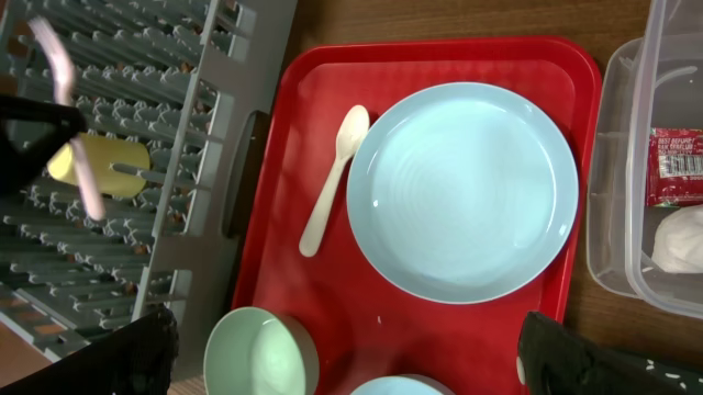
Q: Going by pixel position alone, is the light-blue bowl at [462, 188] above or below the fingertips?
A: above
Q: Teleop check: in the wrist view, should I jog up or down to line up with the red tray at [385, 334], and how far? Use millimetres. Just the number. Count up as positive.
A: -174
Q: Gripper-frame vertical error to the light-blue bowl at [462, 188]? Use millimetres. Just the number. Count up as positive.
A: -48
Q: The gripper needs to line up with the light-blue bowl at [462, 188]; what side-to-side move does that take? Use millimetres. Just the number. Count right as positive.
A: 96
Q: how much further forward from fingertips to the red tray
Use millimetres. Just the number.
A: 168
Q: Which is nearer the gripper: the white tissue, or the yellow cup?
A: white tissue
